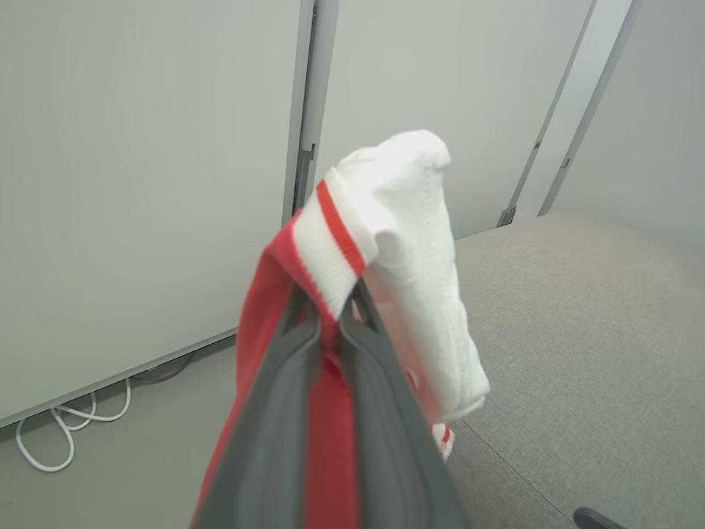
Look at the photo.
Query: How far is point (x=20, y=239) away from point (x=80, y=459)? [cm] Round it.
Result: It comes to 41 centimeters.
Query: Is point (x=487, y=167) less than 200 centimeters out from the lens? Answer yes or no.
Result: yes
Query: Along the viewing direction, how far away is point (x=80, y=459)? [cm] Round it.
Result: 61 centimeters from the camera.
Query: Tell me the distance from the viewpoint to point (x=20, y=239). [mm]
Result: 468 millimeters from the camera.
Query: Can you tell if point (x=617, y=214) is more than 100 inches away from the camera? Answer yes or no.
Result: no
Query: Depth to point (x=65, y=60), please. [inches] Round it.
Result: It's about 16 inches away.
